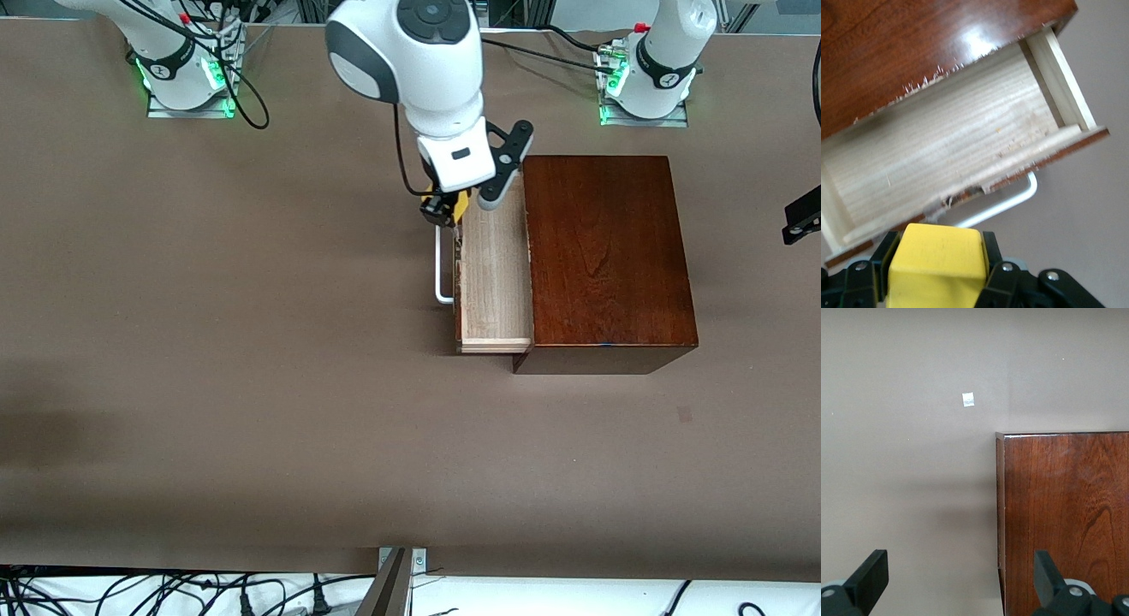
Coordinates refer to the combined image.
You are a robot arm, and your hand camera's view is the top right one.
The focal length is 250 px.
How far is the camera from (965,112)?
1.033ft

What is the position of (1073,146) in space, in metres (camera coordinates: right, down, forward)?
(0.099, -0.008, 0.256)

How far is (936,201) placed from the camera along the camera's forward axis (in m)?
0.260

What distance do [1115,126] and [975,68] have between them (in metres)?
0.290

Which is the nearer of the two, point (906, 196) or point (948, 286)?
point (948, 286)

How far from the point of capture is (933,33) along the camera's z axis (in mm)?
226

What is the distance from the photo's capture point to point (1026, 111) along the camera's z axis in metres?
0.319

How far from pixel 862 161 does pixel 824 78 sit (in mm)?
119

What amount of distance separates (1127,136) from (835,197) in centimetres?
47.8

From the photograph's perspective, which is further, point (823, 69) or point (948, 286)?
point (823, 69)

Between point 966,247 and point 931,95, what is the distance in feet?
0.716

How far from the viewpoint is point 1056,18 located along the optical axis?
232 millimetres

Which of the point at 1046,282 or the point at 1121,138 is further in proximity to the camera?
the point at 1121,138

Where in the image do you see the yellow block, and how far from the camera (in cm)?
(936, 266), 12.0 cm

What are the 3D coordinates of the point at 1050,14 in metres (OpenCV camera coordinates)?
(0.069, -0.128, 0.231)

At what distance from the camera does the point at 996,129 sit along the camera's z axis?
0.318m

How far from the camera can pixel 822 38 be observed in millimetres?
223

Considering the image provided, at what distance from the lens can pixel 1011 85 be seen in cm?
31.7
